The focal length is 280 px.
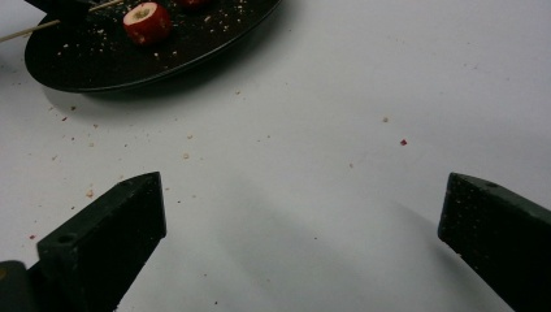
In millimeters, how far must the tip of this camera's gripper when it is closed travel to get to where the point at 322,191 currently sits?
18

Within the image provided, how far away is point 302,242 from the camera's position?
11.2 centimetres

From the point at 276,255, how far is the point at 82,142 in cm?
14.1

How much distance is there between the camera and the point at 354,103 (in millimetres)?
148

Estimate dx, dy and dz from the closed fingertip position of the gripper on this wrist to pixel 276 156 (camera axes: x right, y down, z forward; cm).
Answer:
(-0.8, -0.6, 2.6)

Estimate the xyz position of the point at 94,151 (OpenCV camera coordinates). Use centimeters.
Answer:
(-10.6, -0.2, 16.5)

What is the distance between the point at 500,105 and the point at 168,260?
16.4cm

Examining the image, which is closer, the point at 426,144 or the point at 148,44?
the point at 426,144

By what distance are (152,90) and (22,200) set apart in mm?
95

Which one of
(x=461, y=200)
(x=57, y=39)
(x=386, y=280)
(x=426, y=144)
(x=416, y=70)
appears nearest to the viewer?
(x=461, y=200)

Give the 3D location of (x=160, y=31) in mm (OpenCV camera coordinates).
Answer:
(-80, -86, 196)

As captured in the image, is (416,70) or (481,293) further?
(416,70)

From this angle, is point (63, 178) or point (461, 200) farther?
point (63, 178)

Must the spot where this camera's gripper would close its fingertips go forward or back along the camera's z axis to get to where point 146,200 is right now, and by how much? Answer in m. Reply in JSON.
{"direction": "back", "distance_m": 0.035}

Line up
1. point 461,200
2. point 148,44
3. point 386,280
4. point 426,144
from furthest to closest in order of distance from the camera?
point 148,44
point 426,144
point 386,280
point 461,200

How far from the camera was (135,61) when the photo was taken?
7.43 inches

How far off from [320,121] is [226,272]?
0.275ft

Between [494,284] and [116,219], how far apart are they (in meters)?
0.091

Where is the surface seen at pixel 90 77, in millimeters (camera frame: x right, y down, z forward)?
(-117, -50, 177)

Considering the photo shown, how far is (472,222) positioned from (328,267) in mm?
51

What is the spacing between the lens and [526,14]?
0.160 metres

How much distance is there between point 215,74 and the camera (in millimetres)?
184

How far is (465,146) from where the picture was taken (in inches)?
4.79

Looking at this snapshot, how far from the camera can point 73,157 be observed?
0.165 meters

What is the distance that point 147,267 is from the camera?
117mm

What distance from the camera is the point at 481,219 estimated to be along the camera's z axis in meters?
0.070

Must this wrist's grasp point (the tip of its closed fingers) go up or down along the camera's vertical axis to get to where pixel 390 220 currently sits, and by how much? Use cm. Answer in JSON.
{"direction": "down", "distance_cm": 1.9}
